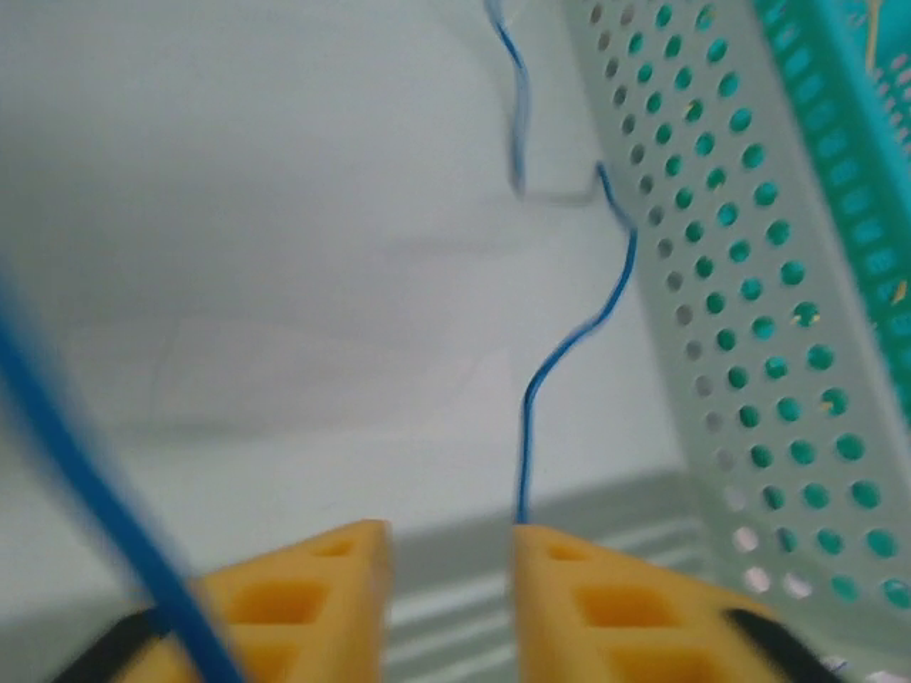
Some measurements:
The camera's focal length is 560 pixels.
Query: Work out how much the end effector should move sideways and vertically to point at the teal basket at column 851, row 113.
Result: 12.0 cm to the right / 6.2 cm up
Query: What's the approach-axis offset to the teal basket at column 851, row 113 from the fingertips?
Result: 11.1 cm
